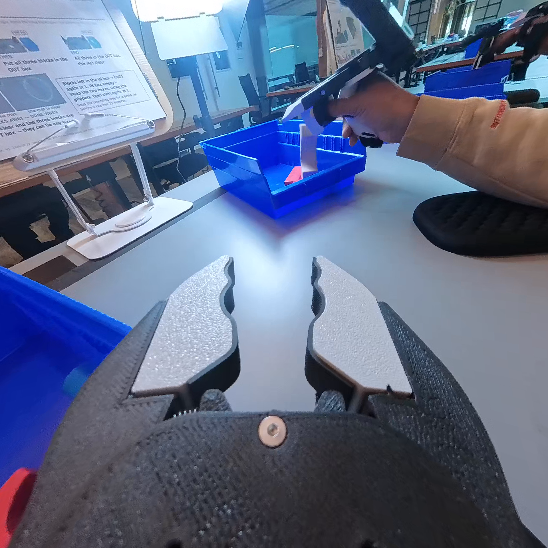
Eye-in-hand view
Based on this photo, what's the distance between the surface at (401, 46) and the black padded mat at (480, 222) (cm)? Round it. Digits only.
22
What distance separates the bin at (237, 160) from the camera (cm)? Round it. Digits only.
39
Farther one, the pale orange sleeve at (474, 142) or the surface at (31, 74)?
surface at (31, 74)
